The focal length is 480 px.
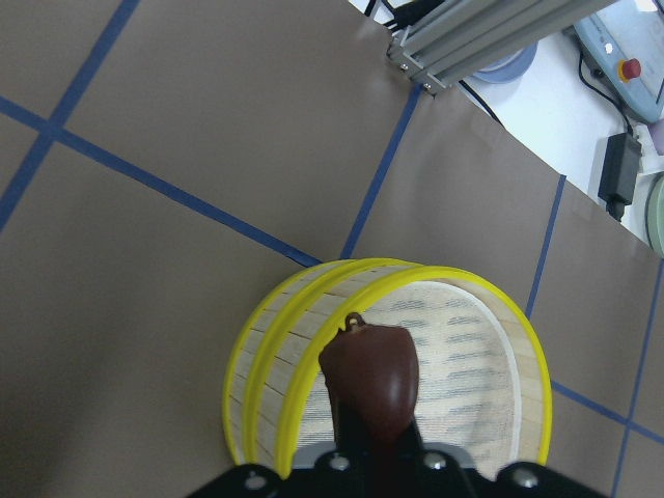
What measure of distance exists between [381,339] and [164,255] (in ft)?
0.850

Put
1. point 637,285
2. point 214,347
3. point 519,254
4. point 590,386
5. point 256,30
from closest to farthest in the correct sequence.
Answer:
1. point 214,347
2. point 256,30
3. point 519,254
4. point 590,386
5. point 637,285

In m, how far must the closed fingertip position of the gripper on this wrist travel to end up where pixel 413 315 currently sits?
0.196

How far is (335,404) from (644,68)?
856 mm

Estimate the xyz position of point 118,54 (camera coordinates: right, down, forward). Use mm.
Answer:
(-158, -141, 348)

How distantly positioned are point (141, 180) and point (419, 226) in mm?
257

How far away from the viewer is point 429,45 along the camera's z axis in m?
0.433

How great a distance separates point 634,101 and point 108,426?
828 millimetres

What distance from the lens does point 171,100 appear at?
1.198ft

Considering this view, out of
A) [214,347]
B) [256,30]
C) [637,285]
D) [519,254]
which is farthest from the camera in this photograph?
[637,285]

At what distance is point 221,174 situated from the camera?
1.250ft

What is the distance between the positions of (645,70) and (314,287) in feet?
2.393

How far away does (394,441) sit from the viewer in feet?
0.428

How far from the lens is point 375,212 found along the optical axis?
44.9cm

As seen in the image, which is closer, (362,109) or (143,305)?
(143,305)

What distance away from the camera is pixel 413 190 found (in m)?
0.472

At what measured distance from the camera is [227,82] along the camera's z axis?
387mm

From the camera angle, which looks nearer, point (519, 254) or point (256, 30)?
point (256, 30)

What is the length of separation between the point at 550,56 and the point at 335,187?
1.516 feet

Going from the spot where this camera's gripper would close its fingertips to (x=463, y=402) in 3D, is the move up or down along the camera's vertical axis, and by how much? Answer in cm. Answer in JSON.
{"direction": "down", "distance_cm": 6.1}

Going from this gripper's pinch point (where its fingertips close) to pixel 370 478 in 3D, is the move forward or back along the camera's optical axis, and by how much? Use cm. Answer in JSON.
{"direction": "back", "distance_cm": 3.6}

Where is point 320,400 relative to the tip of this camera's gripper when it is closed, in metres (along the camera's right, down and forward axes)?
(-0.023, 0.041, 0.153)

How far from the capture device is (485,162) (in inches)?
20.48

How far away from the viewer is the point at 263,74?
0.401 m

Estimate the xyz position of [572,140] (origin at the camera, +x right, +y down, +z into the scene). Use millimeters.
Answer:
(347, -158, 706)

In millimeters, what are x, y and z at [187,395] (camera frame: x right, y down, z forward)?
(-112, 111, 361)

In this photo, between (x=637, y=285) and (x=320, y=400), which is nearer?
(x=320, y=400)
